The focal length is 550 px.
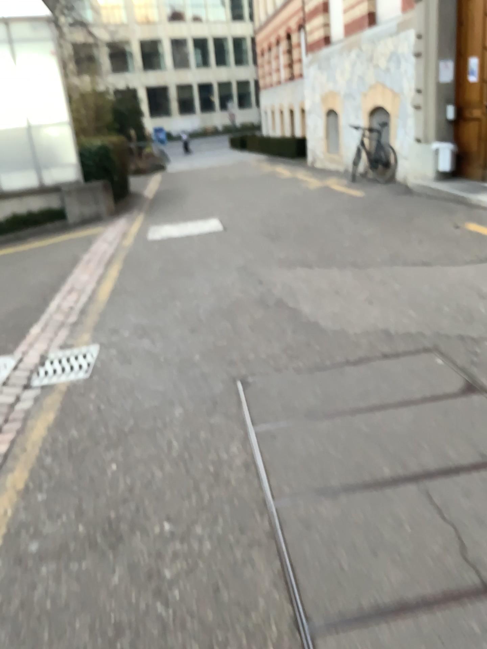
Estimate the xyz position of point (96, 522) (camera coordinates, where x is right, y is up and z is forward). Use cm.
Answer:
(-55, -78, 208)

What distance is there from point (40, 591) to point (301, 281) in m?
3.34

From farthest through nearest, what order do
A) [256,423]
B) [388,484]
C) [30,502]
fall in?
1. [256,423]
2. [30,502]
3. [388,484]

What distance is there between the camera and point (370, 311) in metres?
3.86

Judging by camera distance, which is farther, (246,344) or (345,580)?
(246,344)

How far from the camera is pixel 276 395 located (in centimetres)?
287

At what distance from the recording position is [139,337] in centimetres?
392

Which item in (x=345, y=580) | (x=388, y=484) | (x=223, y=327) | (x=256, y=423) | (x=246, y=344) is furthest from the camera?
(x=223, y=327)

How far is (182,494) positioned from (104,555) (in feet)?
1.26

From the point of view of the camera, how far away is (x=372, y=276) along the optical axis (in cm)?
461

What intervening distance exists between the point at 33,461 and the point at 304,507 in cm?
132

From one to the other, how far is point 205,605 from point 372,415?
124cm

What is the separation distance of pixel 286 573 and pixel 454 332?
2.12 meters

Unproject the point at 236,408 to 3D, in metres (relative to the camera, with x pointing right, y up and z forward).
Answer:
(-0.03, -0.46, 2.79)

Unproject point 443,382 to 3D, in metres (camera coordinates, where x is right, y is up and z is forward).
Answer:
(1.03, -0.33, 2.79)

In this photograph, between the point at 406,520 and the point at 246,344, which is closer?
the point at 406,520

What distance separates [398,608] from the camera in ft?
5.16

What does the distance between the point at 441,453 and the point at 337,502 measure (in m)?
0.52

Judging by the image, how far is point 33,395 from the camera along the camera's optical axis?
327 cm

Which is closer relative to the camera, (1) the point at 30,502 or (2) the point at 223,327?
(1) the point at 30,502

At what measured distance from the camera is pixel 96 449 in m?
2.59

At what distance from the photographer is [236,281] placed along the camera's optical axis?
193 inches

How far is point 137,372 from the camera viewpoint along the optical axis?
335cm
